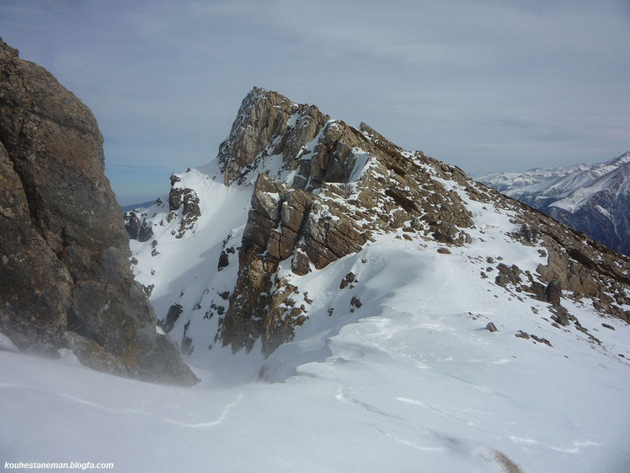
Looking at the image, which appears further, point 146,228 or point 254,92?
point 254,92

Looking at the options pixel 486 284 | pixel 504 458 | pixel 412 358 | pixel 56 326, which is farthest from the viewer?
pixel 486 284

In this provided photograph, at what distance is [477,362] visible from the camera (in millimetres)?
16016

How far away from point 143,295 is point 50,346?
16.1 ft

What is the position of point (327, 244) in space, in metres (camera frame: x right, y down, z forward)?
(1.17, 0.80, 33.94)

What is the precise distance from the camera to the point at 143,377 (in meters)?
16.4

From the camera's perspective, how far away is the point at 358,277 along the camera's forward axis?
30.5 m

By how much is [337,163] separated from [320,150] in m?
3.78

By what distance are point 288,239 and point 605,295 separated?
31.3 m

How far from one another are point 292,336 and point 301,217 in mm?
12266

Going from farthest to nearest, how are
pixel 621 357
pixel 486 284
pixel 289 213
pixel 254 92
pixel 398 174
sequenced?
pixel 254 92
pixel 398 174
pixel 289 213
pixel 486 284
pixel 621 357

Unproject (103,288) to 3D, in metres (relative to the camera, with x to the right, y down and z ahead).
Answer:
(-9.50, 2.34, 15.95)

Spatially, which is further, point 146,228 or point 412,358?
point 146,228

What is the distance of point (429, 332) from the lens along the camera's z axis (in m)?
19.5

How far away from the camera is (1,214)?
1304cm

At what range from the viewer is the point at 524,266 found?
33.8 m

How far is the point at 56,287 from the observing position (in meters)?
14.3

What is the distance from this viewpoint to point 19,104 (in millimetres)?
14438

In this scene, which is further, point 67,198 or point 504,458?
point 67,198

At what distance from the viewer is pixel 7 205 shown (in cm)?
1333

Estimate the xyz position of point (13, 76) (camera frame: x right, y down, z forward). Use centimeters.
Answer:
(-1228, -651, 1446)

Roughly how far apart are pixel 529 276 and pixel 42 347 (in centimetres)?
3520

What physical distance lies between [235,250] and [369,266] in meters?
21.7
